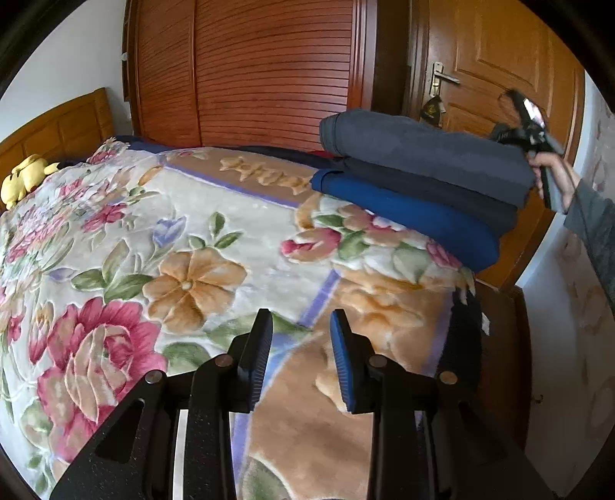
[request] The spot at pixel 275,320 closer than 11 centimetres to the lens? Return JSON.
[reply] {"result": false}
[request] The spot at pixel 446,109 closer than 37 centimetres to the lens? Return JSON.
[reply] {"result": false}
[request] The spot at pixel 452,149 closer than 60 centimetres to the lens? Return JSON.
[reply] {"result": true}
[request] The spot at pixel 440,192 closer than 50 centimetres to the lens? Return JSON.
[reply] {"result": true}
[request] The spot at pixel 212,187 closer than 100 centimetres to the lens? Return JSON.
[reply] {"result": true}
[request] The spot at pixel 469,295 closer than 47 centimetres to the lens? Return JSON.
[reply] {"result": true}
